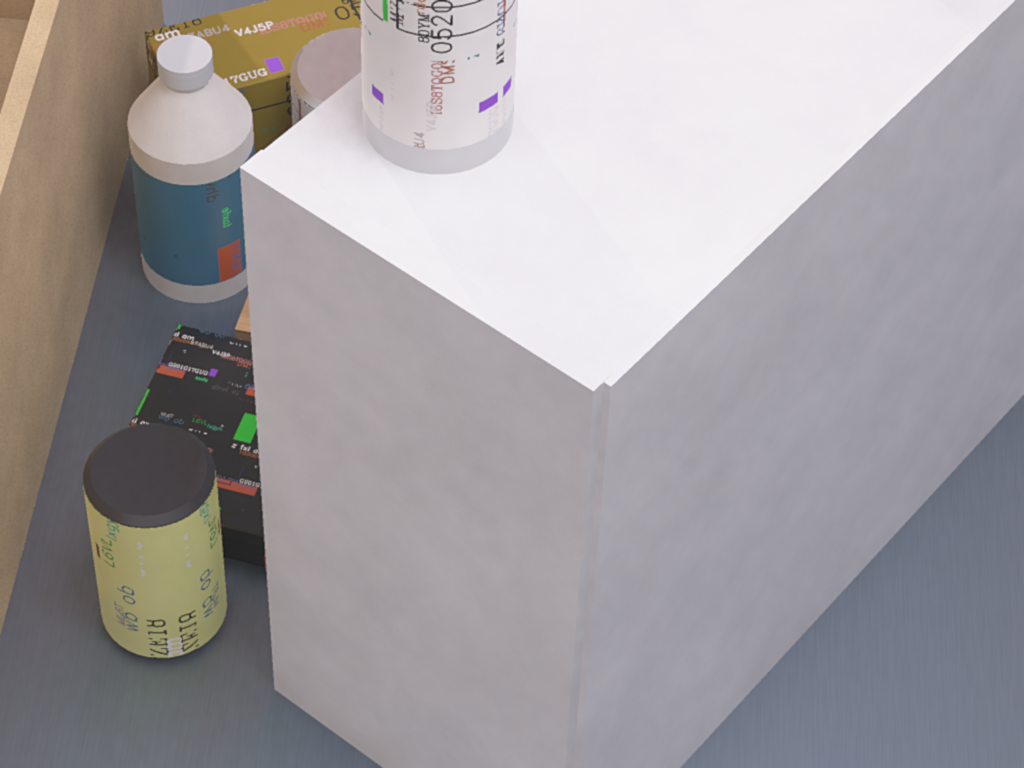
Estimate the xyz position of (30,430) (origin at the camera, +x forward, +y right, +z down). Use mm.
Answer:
(1545, -258, 25)

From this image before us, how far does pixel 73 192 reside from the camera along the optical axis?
159.6 cm

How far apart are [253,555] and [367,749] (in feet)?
0.446

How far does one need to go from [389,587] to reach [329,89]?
389 mm

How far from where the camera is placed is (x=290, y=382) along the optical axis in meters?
1.288

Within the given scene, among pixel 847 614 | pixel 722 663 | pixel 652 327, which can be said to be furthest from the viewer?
pixel 847 614

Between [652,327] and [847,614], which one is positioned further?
[847,614]

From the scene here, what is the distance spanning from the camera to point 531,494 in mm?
1210

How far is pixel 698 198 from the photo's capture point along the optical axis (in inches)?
47.21

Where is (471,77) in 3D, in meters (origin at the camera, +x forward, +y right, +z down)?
(1.165, -0.016, -0.124)

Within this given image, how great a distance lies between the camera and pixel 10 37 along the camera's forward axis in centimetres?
180.5

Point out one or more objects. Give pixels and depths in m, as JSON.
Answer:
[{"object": "can", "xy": [156, 539], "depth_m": 1.428}]

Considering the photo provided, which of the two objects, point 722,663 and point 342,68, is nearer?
point 722,663

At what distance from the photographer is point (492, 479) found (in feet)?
4.014

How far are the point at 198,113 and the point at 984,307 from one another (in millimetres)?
438

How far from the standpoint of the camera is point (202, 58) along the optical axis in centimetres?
156.5

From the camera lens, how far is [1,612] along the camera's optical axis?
1.517 m

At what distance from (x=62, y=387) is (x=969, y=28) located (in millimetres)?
593
